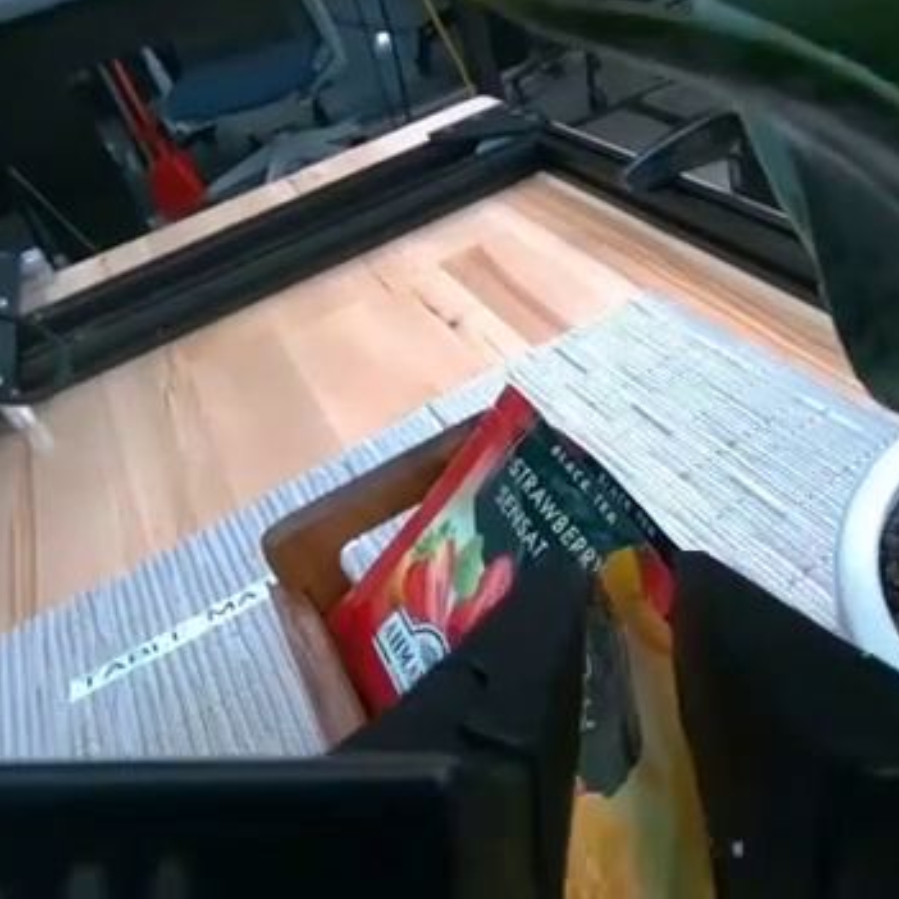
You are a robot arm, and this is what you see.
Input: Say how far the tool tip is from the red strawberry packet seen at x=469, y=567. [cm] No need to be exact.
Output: 8
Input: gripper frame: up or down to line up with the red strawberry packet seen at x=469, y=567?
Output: down
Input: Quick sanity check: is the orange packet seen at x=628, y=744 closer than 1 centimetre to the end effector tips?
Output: no
